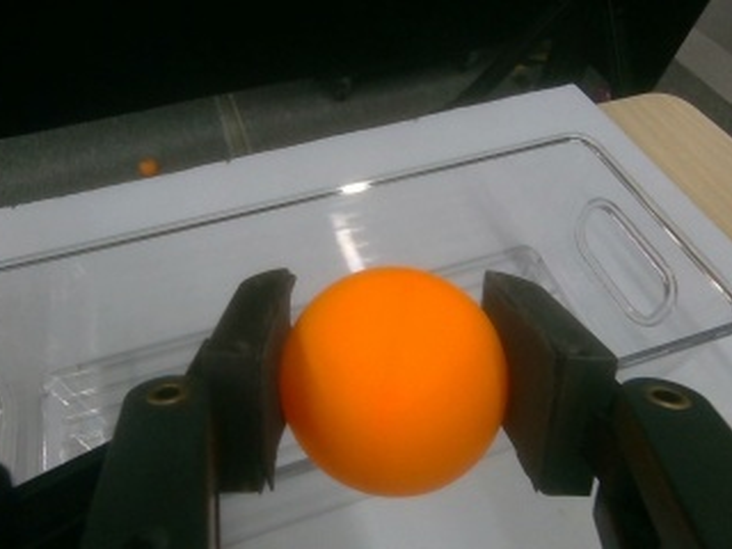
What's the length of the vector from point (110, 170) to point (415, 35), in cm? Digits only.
82.0
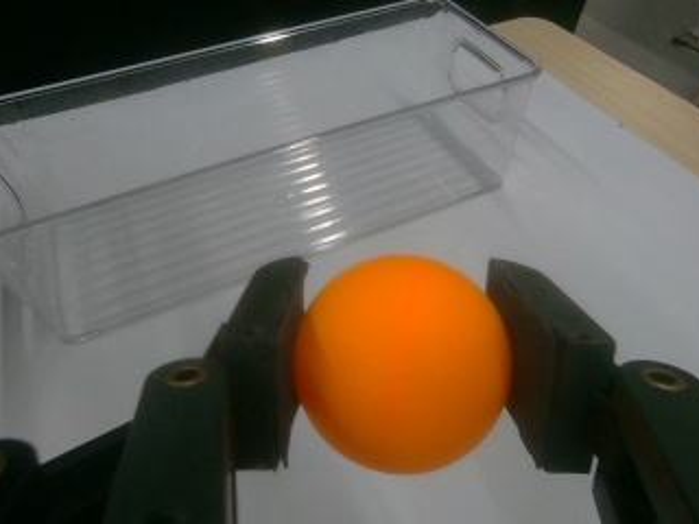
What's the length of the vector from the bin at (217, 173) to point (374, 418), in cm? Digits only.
14.3
